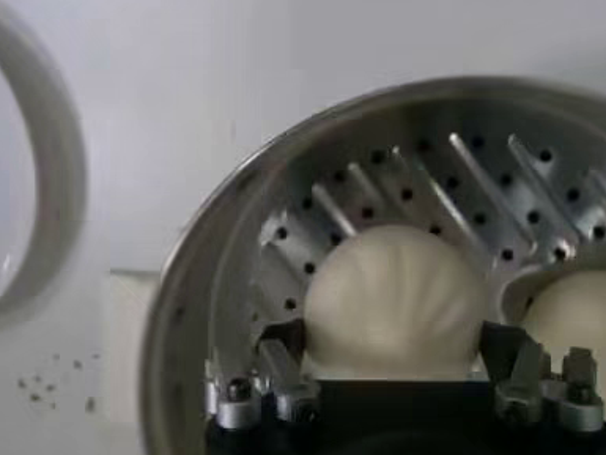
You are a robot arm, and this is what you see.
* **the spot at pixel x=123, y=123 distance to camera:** 44.9 cm
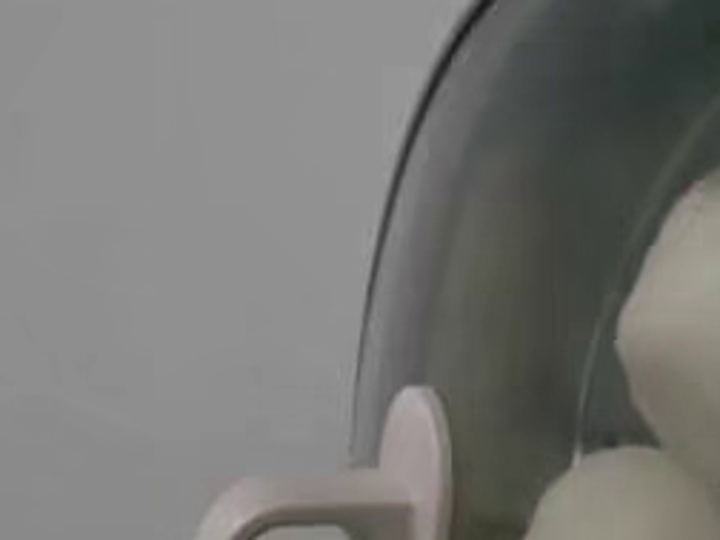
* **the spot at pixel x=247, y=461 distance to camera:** 48.5 cm
